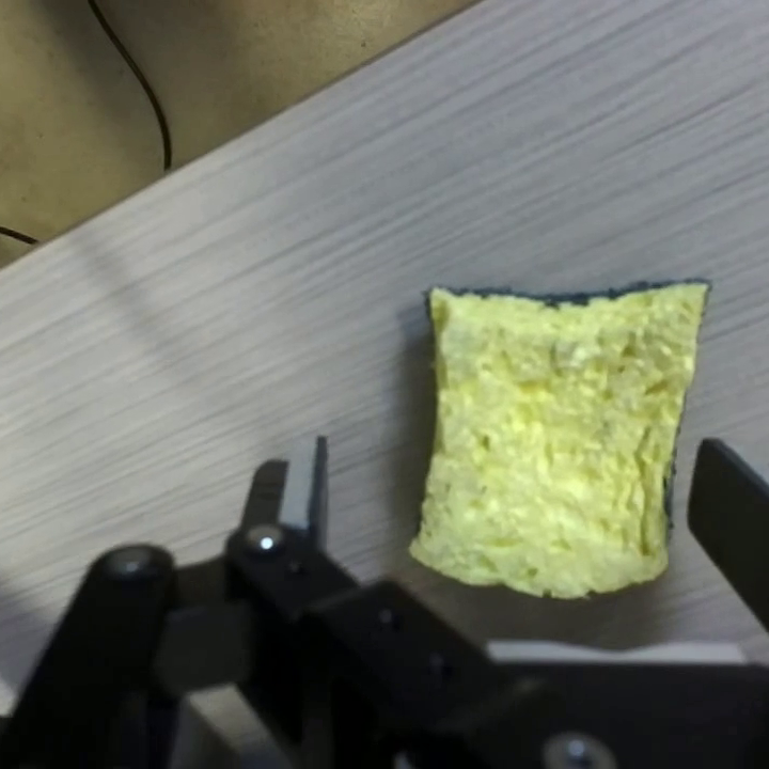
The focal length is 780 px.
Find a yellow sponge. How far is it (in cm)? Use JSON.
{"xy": [562, 375], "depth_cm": 14.6}
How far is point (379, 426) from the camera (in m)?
0.179
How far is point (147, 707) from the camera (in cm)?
9.1
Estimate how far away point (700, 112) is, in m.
0.145
